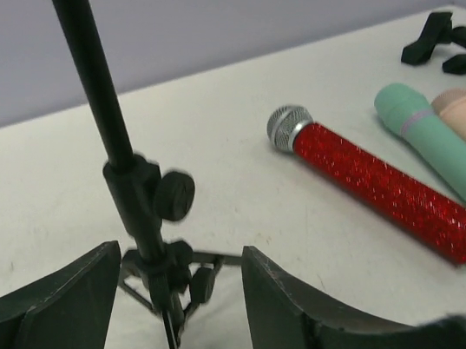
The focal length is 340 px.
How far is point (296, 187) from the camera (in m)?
0.352
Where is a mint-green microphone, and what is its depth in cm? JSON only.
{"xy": [404, 110], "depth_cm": 36.4}
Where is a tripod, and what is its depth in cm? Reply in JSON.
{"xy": [148, 197], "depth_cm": 14.2}
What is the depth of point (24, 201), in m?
0.387
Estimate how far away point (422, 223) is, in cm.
27.3
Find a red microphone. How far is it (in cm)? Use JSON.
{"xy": [429, 216], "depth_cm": 27.0}
